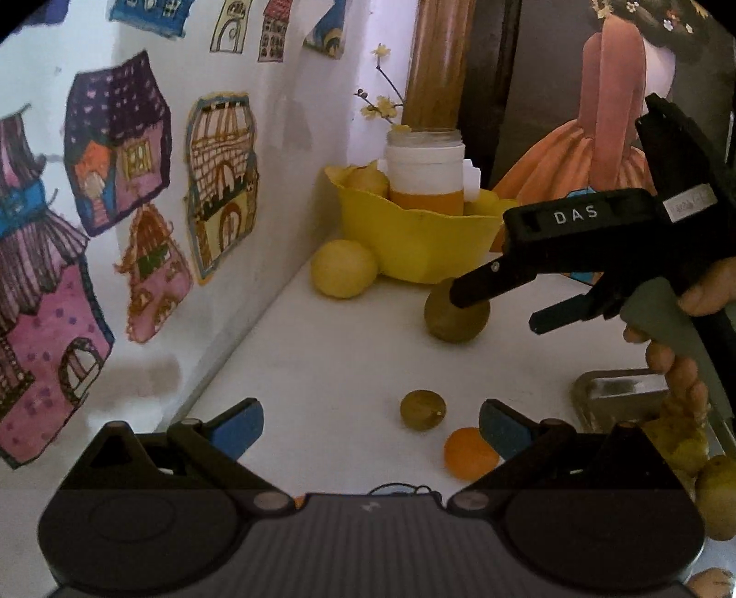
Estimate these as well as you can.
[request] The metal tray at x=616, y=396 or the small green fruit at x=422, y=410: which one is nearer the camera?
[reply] small green fruit
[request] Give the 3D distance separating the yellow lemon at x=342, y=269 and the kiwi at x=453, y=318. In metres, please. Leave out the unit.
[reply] 0.106
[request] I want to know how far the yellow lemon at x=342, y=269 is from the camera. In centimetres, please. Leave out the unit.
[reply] 30.3
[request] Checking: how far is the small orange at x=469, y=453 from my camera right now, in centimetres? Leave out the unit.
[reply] 17.5
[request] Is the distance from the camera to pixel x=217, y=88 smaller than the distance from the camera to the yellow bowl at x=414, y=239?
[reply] Yes.
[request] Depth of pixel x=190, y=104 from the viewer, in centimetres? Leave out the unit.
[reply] 12.2
